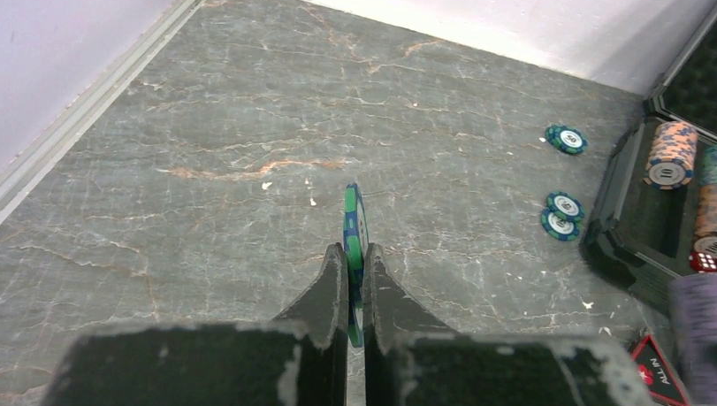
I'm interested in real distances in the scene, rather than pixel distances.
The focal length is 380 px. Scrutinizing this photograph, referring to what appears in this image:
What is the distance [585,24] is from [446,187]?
0.323 meters

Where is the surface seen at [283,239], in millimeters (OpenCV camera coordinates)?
(-66, 32, 336)

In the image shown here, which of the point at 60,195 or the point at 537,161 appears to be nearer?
the point at 60,195

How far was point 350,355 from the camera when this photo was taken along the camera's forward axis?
7.1cm

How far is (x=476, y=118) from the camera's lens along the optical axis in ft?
1.497

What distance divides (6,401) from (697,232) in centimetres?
54.6

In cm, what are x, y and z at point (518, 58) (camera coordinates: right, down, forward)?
(22.8, -20.5, 54.0)

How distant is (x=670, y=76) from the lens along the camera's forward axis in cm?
41.4

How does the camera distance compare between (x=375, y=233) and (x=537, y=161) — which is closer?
(x=375, y=233)

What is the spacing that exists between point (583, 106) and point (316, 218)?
39.2 centimetres

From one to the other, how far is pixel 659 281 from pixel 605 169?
162 mm

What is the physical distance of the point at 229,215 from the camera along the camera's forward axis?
34.1 cm

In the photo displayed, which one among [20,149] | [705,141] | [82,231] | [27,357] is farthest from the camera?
[705,141]

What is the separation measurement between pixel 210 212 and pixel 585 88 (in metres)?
0.507

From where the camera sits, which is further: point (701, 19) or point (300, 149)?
point (701, 19)

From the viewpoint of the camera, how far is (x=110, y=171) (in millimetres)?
350

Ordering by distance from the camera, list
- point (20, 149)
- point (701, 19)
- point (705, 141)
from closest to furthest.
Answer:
point (20, 149) → point (705, 141) → point (701, 19)

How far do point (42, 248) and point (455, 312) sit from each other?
337 mm

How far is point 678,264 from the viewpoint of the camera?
31.4cm

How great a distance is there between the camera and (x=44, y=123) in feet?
1.213

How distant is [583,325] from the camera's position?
0.327 m

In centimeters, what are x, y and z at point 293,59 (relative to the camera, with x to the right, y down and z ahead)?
(-8.0, -17.6, 47.1)

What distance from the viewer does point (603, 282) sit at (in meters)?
0.354
